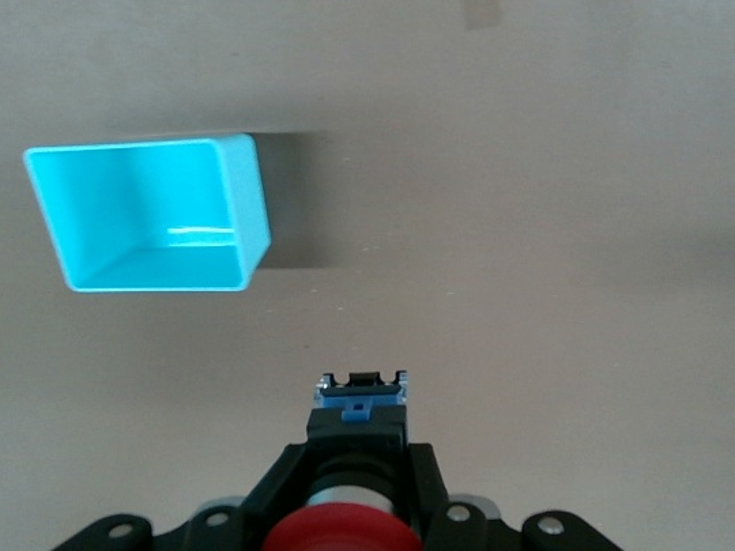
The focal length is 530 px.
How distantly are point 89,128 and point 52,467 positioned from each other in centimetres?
39.8

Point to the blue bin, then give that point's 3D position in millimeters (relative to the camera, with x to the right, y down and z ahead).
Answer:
(151, 212), at (-181, -53, 450)

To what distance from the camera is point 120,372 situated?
0.529 m

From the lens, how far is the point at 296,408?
1.674ft

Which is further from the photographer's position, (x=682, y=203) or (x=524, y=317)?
(x=524, y=317)

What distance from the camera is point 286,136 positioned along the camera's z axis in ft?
1.321

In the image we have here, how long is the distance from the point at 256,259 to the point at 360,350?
0.418 feet

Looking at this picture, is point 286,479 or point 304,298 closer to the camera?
point 286,479

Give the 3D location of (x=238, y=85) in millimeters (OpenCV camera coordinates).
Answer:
(-95, -141, 393)

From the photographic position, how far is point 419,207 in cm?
40.7

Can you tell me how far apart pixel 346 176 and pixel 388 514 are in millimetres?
315

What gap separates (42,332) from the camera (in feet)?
1.722

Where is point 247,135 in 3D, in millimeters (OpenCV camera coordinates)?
(-91, -106, 402)

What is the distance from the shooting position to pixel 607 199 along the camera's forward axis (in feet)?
1.240

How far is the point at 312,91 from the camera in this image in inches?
15.17

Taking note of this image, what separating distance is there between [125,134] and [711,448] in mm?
561

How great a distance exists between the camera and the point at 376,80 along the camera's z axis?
37.4cm

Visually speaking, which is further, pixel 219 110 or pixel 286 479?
pixel 219 110
